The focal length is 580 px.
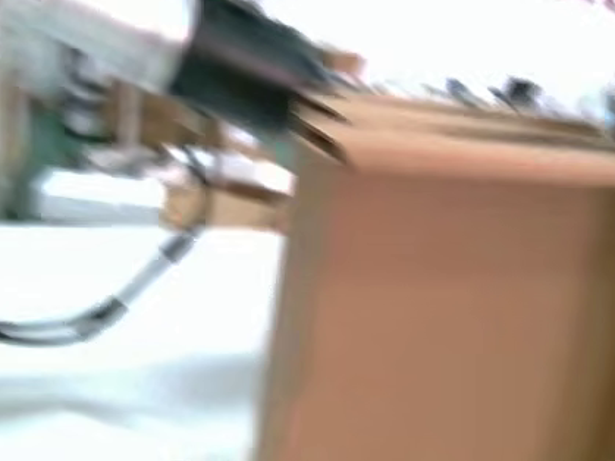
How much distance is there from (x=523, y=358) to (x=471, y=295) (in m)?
0.054

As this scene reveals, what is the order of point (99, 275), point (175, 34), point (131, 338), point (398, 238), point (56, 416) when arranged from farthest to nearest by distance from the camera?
point (99, 275) > point (131, 338) > point (56, 416) > point (175, 34) > point (398, 238)

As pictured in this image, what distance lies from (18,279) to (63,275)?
0.044m

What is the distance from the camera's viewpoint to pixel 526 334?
0.282 m

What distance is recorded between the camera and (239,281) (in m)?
0.677

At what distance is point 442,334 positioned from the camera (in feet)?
0.878

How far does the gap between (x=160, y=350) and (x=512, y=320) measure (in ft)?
1.154

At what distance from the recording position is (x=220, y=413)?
460mm

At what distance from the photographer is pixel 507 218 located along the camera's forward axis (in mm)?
255

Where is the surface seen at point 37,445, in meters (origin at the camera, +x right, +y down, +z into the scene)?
(-0.186, 0.149, 0.406)

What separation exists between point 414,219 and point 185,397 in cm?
30.6

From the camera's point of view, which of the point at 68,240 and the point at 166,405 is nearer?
the point at 166,405

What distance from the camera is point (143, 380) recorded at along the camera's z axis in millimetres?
487

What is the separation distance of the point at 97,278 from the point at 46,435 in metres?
0.248

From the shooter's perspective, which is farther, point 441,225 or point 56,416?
point 56,416

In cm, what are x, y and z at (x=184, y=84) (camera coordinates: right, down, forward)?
(-7.6, -9.1, 36.5)

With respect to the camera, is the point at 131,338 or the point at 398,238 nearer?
the point at 398,238

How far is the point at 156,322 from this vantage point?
573 millimetres

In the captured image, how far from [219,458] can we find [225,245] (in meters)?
0.385

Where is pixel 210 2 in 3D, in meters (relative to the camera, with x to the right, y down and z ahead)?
(-0.059, -0.139, 0.357)

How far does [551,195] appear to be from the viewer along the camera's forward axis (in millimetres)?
257

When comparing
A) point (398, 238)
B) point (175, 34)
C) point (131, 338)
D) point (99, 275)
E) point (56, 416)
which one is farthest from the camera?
point (99, 275)

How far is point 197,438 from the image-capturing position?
16.96 inches
